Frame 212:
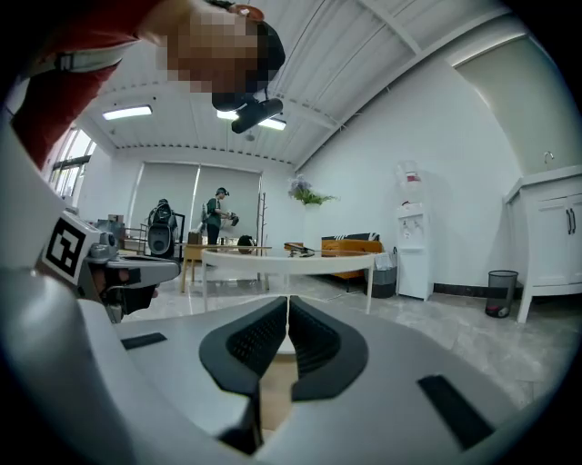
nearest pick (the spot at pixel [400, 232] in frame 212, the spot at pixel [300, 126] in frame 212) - The spot at pixel [400, 232] in frame 212
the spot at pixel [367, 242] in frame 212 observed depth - 144cm
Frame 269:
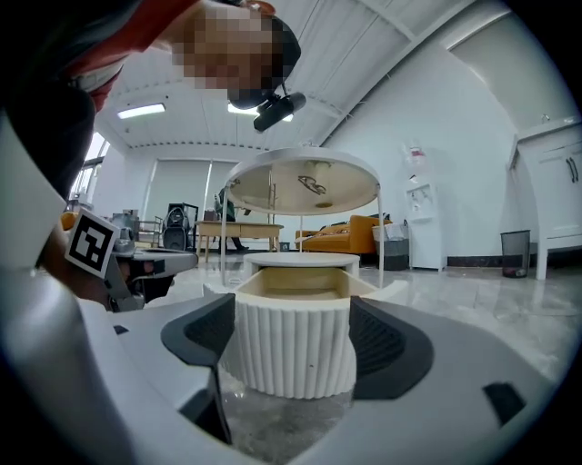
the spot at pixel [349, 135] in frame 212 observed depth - 211cm
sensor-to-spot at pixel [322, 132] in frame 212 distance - 264cm
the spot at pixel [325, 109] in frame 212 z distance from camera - 202cm
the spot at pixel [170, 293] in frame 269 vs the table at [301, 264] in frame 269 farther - The spot at pixel [170, 293] in frame 269
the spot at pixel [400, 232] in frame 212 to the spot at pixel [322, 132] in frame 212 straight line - 270cm
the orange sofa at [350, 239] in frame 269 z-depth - 133cm
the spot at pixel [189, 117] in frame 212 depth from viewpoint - 200cm
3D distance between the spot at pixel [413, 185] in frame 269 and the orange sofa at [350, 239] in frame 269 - 82cm
